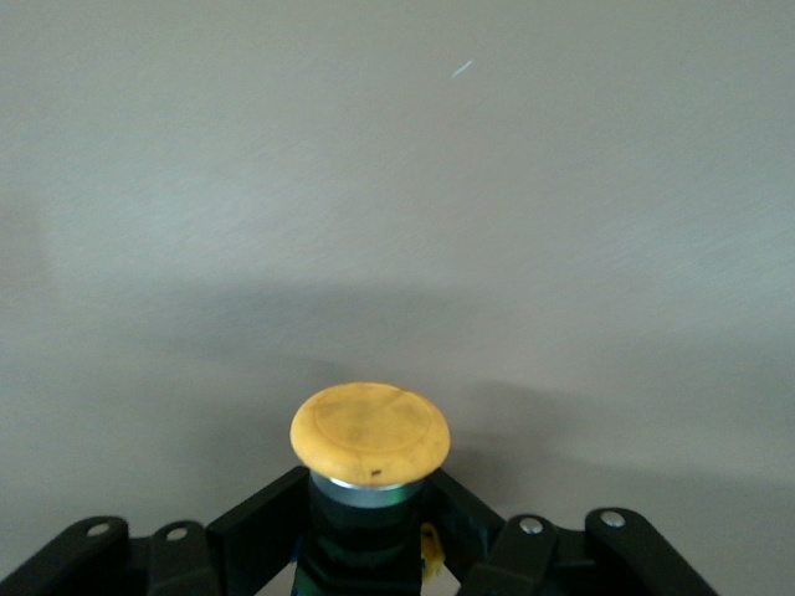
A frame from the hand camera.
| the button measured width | 0.041 meters. |
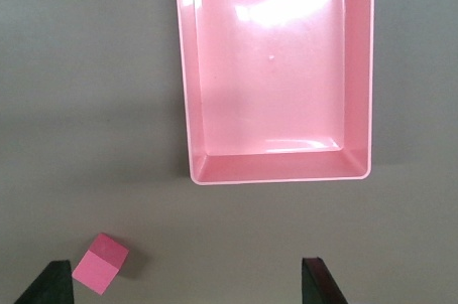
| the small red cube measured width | 0.061 meters. |
